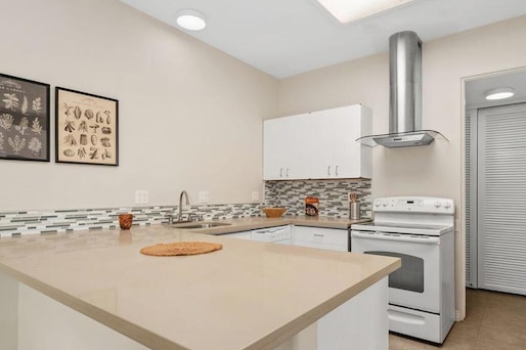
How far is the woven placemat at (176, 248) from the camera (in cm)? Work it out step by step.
Endpoints: (140, 250), (222, 247)
Real span ≈ 36.8 cm
Apparent span = √((222 − 140)² + (250 − 247)²) = 82 px
Focal length ≈ 330 px
Depth = focal length × real span / apparent span = 330 × 36.8 / 82 = 148.1 cm
